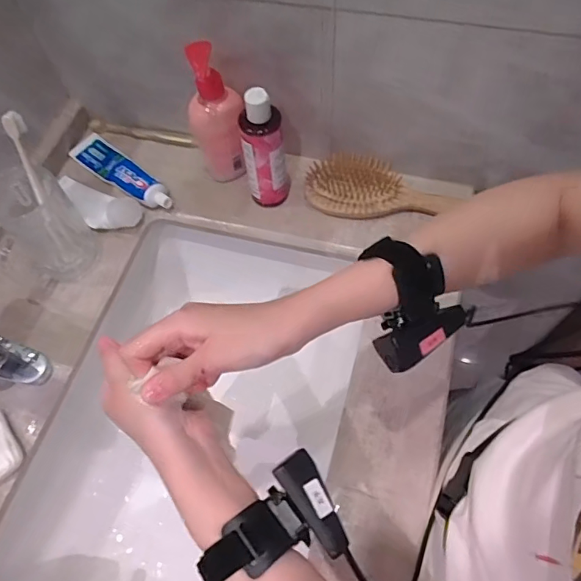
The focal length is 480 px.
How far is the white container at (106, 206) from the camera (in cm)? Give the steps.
Opposite edges: (58, 183), (143, 212)
Real span ≈ 12.2 cm
Span in pixels = √((143 - 58)² + (212 - 183)²) = 90 px
Depth = focal length × real span / span in pixels = 480 × 12.2 / 90 = 65.1 cm
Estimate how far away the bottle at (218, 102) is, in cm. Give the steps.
Opposite edges: (210, 42), (216, 181)
Real span ≈ 17.4 cm
Span in pixels = √((216 - 210)² + (181 - 42)²) = 139 px
Depth = focal length × real span / span in pixels = 480 × 17.4 / 139 = 60.1 cm
